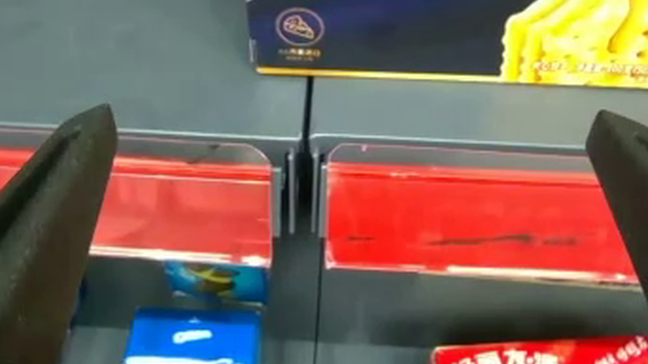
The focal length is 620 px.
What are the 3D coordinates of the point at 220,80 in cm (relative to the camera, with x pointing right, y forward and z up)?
(-3.9, 22.8, 3.8)

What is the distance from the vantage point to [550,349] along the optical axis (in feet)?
1.555

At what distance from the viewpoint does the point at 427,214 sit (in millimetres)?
211

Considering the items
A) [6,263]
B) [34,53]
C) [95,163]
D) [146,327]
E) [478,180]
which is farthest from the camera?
[146,327]

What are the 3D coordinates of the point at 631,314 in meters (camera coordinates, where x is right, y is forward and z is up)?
(0.296, 0.604, -0.127)

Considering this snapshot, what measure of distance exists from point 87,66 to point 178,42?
0.117 feet

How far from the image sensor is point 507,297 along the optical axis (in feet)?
2.017

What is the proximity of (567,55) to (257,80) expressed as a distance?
11.1cm

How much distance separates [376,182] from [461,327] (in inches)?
16.96

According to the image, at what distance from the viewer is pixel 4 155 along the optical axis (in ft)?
0.702

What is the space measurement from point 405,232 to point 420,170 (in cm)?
2.3

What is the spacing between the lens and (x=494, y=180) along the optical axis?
20.5 cm

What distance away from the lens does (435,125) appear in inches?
8.41

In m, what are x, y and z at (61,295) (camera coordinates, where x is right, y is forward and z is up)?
(-0.040, 0.095, -0.017)

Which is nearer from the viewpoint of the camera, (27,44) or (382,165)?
(382,165)

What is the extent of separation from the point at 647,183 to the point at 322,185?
4.66 inches

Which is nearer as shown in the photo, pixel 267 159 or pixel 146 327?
pixel 267 159

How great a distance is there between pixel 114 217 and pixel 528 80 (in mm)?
158

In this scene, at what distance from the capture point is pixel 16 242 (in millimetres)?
85

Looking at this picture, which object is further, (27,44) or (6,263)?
(27,44)

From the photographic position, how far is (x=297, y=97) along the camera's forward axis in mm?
223

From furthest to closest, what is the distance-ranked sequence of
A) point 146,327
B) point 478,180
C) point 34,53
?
1. point 146,327
2. point 34,53
3. point 478,180

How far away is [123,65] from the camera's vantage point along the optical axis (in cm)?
23.3
